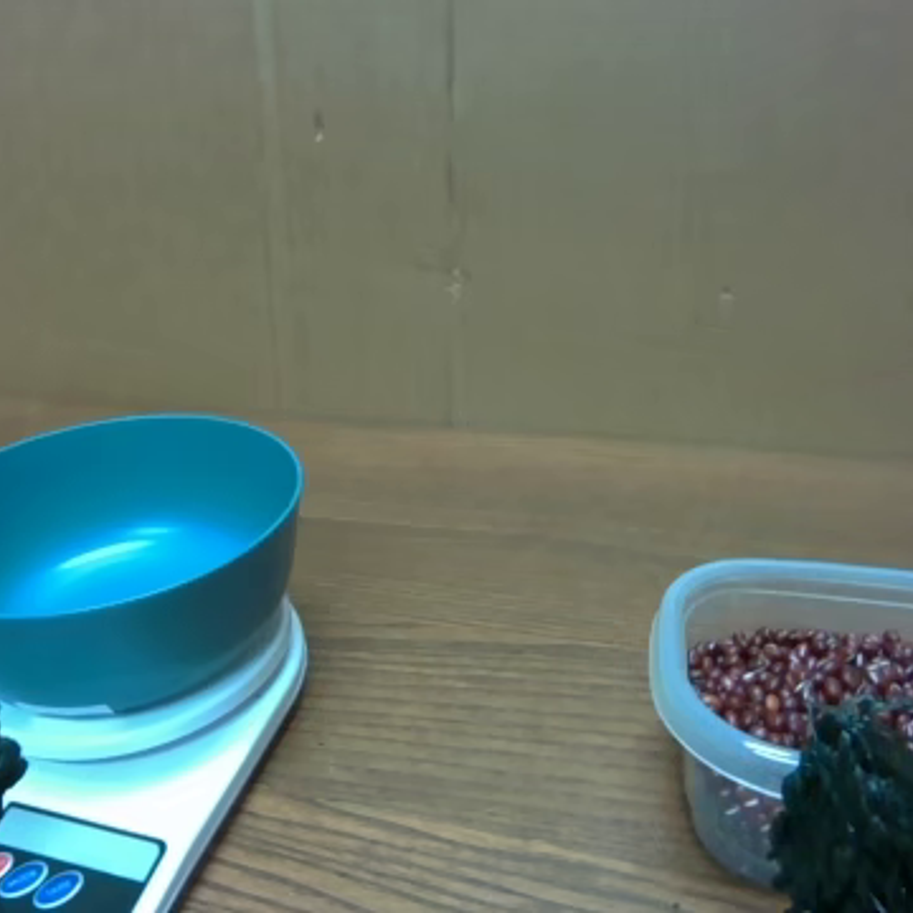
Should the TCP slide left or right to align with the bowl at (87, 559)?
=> Easy: left.
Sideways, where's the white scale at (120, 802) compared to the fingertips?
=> 10.4 centimeters to the left, roughly.
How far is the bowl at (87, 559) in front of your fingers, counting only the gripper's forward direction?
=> I'd say 27.5 centimeters.
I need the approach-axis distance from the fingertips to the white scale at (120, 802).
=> 14.6 centimeters ahead.
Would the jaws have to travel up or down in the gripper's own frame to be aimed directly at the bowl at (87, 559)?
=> Go down.
